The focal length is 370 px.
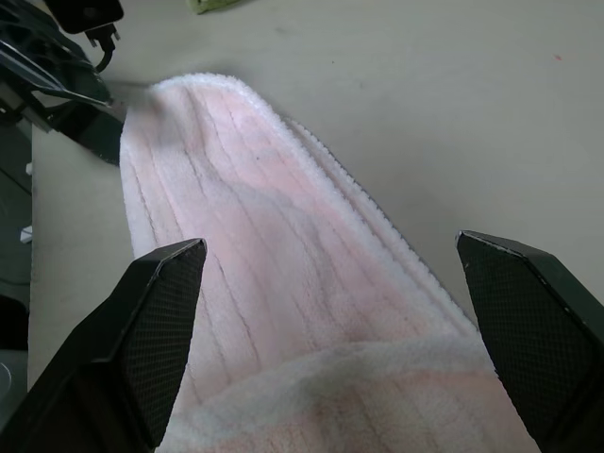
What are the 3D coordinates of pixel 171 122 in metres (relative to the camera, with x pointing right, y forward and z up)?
(-0.077, 0.226, 0.063)

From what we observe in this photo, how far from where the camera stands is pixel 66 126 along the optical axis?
8.93 inches

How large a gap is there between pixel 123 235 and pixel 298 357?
12.6 centimetres

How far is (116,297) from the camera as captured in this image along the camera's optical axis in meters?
0.065

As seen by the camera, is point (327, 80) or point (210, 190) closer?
point (210, 190)

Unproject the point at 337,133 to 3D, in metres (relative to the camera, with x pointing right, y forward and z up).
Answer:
(0.024, 0.227, 0.056)

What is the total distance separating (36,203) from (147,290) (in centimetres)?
22.3

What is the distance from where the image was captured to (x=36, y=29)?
7.05 inches

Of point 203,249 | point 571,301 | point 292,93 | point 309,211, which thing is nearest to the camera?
point 571,301

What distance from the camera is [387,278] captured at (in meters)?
0.152

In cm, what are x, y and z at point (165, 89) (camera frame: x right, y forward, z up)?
(-8.3, 23.4, 8.6)

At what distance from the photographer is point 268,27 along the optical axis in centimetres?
34.2

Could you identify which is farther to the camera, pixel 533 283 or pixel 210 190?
pixel 210 190

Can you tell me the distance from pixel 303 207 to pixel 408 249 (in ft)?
0.170

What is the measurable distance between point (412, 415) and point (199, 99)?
0.677 ft

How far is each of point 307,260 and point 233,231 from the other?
0.039 metres

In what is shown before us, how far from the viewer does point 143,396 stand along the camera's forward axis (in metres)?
0.062

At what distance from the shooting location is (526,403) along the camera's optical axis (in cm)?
7.2

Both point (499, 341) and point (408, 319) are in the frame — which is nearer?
point (499, 341)

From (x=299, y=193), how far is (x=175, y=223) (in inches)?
2.49

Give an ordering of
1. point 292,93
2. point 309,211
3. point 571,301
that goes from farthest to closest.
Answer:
1. point 292,93
2. point 309,211
3. point 571,301

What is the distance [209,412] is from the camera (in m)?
0.116

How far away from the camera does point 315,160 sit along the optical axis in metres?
0.210
